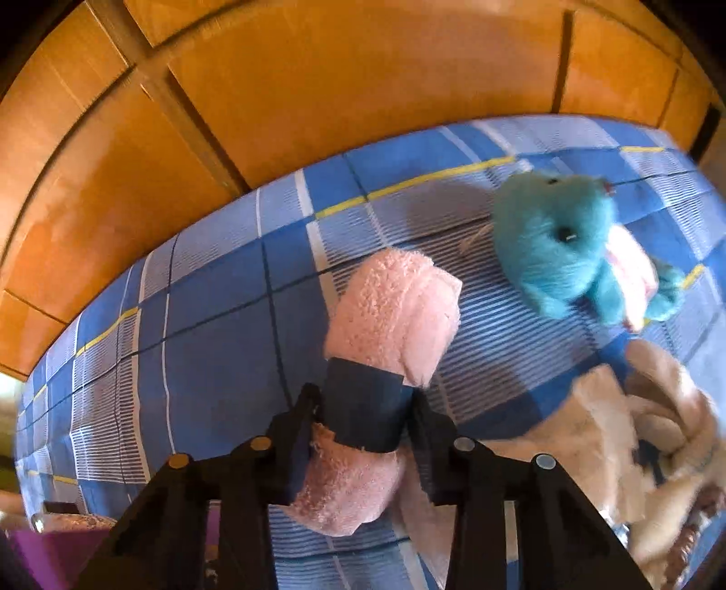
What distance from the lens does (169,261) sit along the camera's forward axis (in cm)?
20.5

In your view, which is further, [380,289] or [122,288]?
[122,288]

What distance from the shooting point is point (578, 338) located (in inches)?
4.36

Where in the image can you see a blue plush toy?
[558,244]

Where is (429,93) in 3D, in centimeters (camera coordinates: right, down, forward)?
(6.5, -20.9, 19.3)

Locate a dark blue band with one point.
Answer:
(363, 413)

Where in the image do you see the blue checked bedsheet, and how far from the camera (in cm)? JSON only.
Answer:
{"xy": [213, 313], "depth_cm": 17.0}

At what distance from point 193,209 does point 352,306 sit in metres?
0.242

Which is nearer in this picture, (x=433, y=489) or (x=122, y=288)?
(x=433, y=489)

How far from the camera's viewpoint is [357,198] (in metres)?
0.181

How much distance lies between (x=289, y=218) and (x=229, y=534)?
189mm

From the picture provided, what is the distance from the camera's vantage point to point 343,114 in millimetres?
202

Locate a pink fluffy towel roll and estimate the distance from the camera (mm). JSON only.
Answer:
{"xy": [390, 313], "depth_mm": 101}

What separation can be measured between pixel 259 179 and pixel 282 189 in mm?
58

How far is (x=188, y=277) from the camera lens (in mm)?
190

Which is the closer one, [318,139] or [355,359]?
[355,359]

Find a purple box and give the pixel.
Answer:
[50, 553]

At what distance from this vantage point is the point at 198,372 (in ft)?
0.512

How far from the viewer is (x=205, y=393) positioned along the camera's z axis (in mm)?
150

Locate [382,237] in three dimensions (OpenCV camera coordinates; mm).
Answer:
(14, -48, 165)

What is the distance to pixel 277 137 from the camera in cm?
20.6

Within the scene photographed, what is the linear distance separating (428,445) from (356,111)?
259mm
